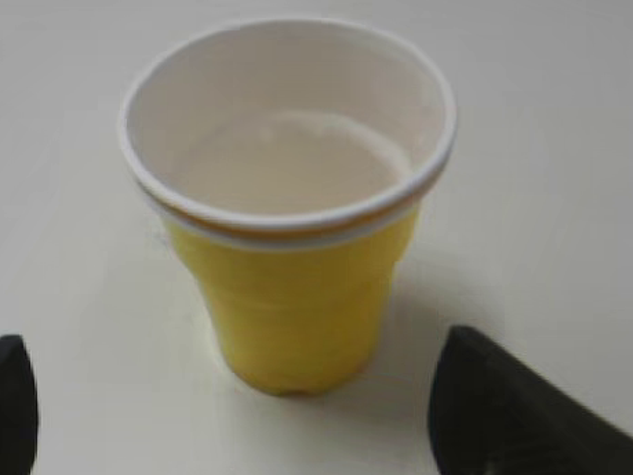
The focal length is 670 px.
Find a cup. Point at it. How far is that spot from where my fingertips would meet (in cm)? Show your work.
Where the fingertips would meet: at (236, 390), depth: about 12.1 cm
Cup: at (293, 283), depth: about 13.2 cm
Forward = object depth - fingertip depth = 13.2 - 12.1 = 1.1 cm
Right of the fingertips: about 1.1 cm
Down from the fingertips: about -1.8 cm
Distance = sqrt(forward^2 + right^2 + down^2) = sqrt(1.1^2 + 1.1^2 + (-1.8)^2) = 2.4 cm
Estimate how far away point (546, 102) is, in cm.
25.3
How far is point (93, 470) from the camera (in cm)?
17.6
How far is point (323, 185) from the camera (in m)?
0.179
